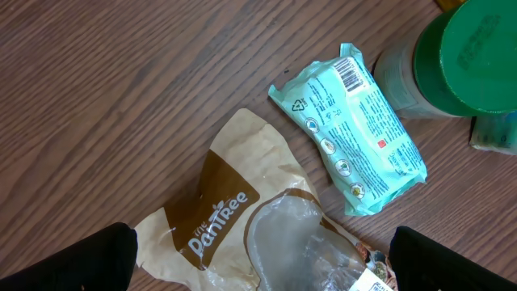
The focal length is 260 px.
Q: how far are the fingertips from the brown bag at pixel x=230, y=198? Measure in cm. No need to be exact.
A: 10
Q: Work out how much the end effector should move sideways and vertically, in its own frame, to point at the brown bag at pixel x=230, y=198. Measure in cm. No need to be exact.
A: 2 to the left, 4 down
